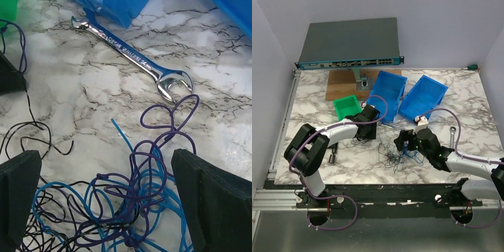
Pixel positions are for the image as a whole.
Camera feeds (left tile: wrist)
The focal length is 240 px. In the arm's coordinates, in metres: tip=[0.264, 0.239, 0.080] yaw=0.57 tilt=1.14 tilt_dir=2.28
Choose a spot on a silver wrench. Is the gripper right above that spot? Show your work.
Silver wrench: at (132, 51)
Where the gripper would land: (130, 163)
Gap right in the picture ≈ 0.007 m
Gap up in the picture ≈ 0.105 m
Picture right, in the arm's axes = (cos(yaw), sin(yaw)) = (cos(0.57), sin(0.57)) = (0.842, 0.540)
Picture up, in the arm's axes = (-sin(yaw), cos(yaw)) = (-0.540, 0.842)
Move = gap right × picture right + gap up × picture up = 0.007 × (0.842, 0.540) + 0.105 × (-0.540, 0.842) = (-0.051, 0.092) m
New position = tip + move = (0.264, 0.239) + (-0.051, 0.092) = (0.213, 0.331) m
Distance to move = √((-0.051)² + 0.092²) = 0.105 m
Lined up (within 0.02 m)? 0.105 ≥ 0.02, so no
